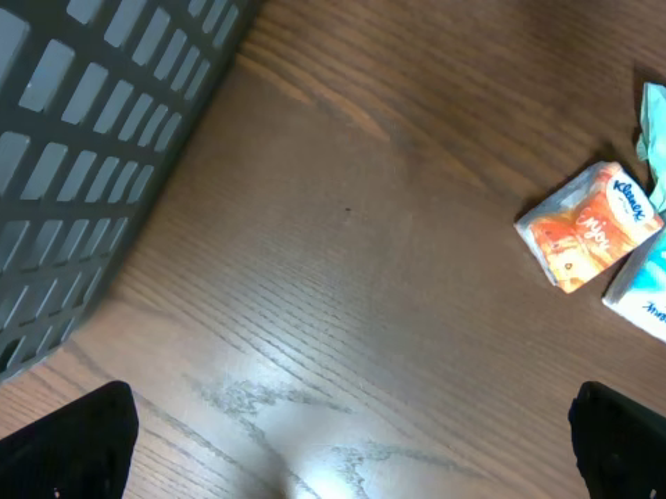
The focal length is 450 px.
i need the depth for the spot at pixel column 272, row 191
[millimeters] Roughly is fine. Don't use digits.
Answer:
Three hundred nineteen millimetres
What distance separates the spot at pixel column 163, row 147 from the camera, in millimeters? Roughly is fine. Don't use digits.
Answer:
Two hundred seventy-nine millimetres
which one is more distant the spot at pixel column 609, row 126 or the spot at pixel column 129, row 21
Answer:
The spot at pixel column 609, row 126
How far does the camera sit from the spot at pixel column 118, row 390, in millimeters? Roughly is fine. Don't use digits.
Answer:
Ninety-one millimetres
